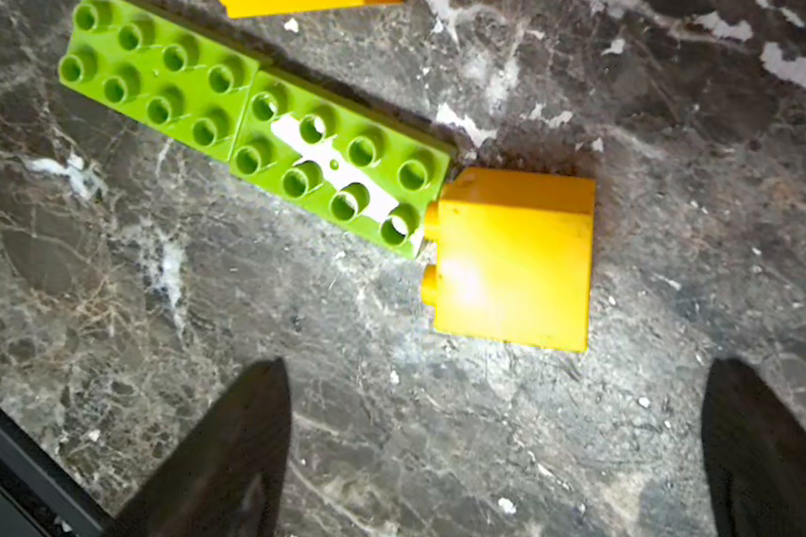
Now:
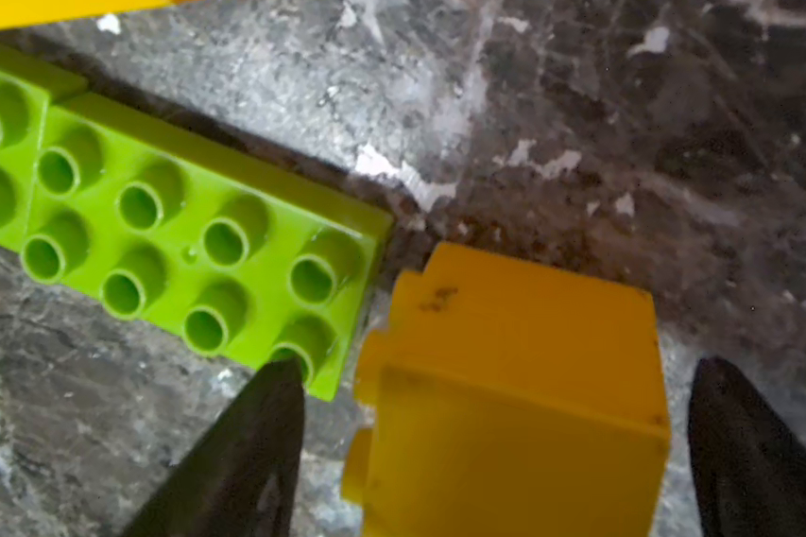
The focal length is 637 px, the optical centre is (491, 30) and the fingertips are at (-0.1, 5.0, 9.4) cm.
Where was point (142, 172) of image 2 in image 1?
[312, 110]
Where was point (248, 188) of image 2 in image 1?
[374, 123]
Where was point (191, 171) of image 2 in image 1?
[340, 111]
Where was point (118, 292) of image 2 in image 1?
[291, 184]
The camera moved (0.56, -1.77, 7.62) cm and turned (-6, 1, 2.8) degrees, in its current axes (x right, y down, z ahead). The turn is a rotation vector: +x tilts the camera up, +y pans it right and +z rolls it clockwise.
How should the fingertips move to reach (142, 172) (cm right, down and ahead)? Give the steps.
Match in image 1: (312, 110)
Lens distortion: small
Corrected for the turn = (312, 110) rotated by (6, -1, -2.8) degrees = (304, 52)
Parallax in x = 304 - 142 = 162 px
Pixels from centre = 304 - 491 = -187 px
Depth = (focal length · move right - pixels from centre · move ahead) / parallax = (637 · 0.56 - (-187) · 7.62) / 162 = (356.72 - (-1424.94)) / 162 = 1781.66 / 162 = 11.0 cm
Right of the camera ≈ -6.0 cm
Down from the camera ≈ 2.3 cm
Offset = (right, down, depth) - fingertips = (-6.0, 2.3, 11.0) - (-0.1, 5.0, 9.4) = (-5.9, -2.7, 1.6) cm
Between the fingers? no
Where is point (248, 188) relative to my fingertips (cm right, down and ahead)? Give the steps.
Match in image 1: (374, 123)
Lens distortion: small
Corrected for the turn = (374, 123) rotated by (6, -1, -2.8) degrees = (367, 62)
Parallax in y = 62 - 188 = -126 px
Pixels from centre = 62 - 30 = 32 px
Depth = (focal length · move down - pixels from centre · move ahead) / parallax = (637 · (-1.77) - 32 · 7.62) / (-126) = (-1127.49 - 243.84) / (-126) = -1371.33 / (-126) = 10.9 cm
Right of the camera ≈ -4.2 cm
Down from the camera ≈ 2.5 cm
Offset = (right, down, depth) - fingertips = (-4.2, 2.5, 10.9) - (-0.1, 5.0, 9.4) = (-4.1, -2.5, 1.5) cm
Between the fingers? no
